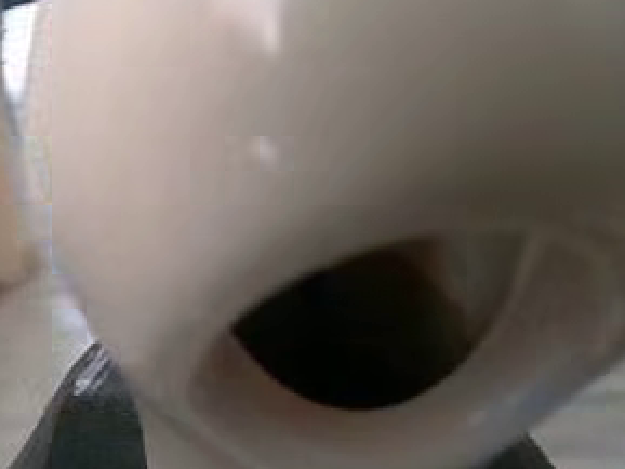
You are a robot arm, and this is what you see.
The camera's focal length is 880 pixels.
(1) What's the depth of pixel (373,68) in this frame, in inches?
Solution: The depth is 1.9 in.
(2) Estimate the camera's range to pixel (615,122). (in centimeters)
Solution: Depth: 5.1 cm.
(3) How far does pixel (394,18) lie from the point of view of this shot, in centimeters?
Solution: It's roughly 4.9 cm from the lens.
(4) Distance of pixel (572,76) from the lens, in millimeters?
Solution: I'd say 50 mm.
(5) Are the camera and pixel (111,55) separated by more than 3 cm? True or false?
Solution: True.
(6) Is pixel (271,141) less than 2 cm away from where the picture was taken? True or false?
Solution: False.
